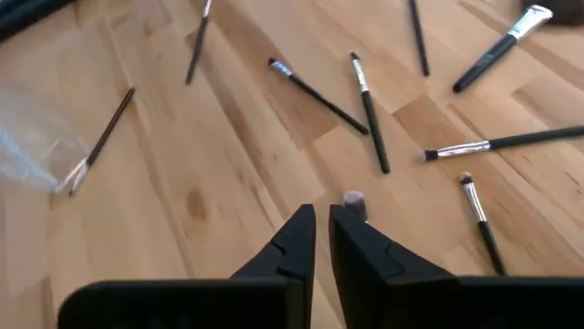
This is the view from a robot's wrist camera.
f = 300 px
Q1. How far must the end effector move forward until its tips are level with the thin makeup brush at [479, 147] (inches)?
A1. Roughly 5.1 inches

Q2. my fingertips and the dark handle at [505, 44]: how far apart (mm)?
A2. Roughly 267 millimeters

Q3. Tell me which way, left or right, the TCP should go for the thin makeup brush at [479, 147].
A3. Right

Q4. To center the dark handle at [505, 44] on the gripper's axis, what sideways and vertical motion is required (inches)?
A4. 7.0 inches right and 2.6 inches up

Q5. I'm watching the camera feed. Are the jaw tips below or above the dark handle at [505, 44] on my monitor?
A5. Below

